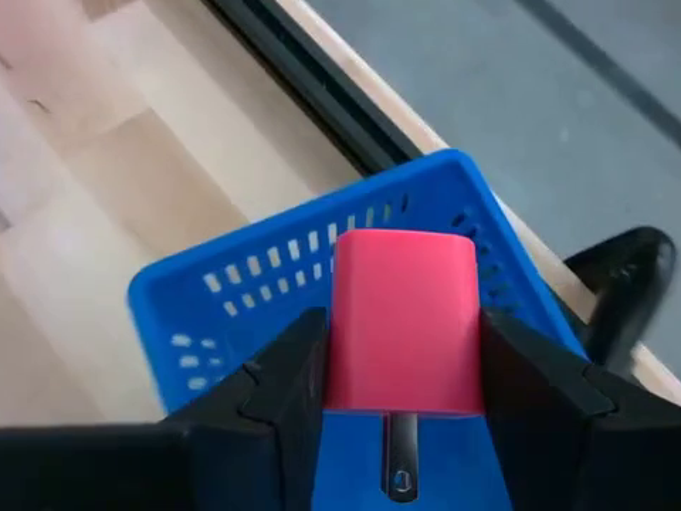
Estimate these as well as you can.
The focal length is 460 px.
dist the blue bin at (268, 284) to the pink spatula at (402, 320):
0.077 m
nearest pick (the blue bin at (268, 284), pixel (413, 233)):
pixel (413, 233)
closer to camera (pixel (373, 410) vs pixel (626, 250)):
pixel (373, 410)
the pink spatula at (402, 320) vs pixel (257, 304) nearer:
the pink spatula at (402, 320)
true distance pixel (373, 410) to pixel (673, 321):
1.312 m
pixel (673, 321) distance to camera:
1.103 m
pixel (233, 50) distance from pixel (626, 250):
0.196 m
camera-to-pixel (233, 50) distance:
0.224 m
